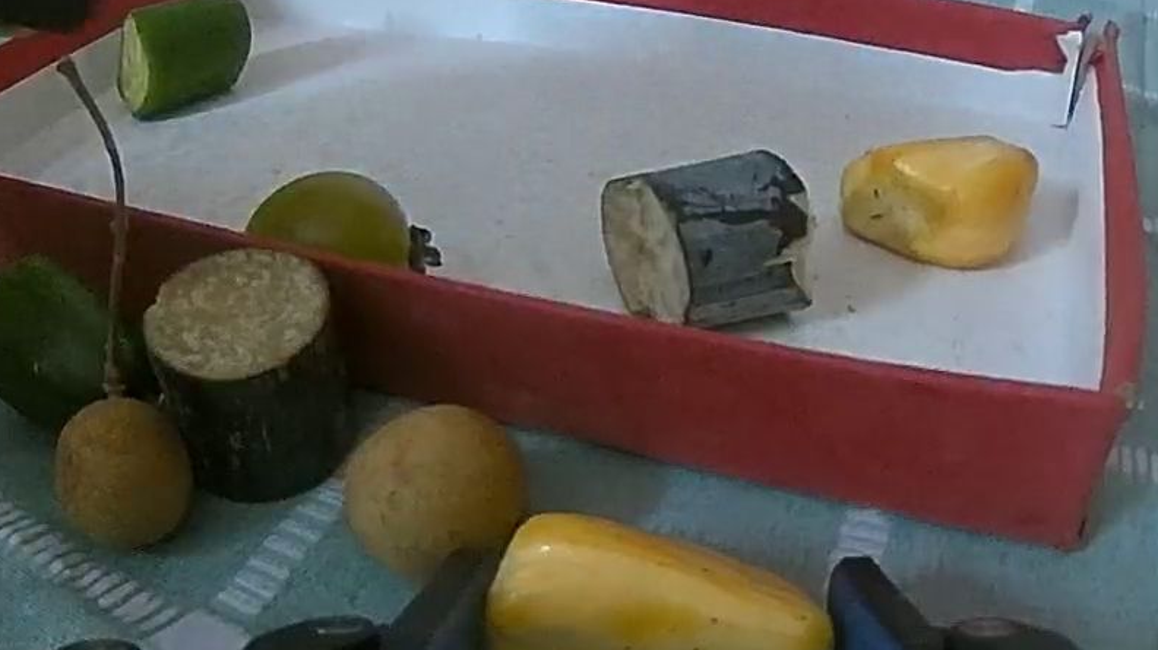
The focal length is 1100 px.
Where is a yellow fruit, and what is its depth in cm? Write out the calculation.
Position in the image: (940, 202)
Edge pixels: (841, 202), (1030, 202)
Size in the image = 1030 − 841 = 189 px
True size ≈ 4.6 cm
Distance from the camera = focal length × true size ÷ size in the image = 1100 × 4.6 ÷ 189 = 26.8 cm
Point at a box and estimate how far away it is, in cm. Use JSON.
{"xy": [493, 83], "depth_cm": 33.5}
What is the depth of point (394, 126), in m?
0.310
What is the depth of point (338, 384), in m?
0.186
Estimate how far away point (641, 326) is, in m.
0.179
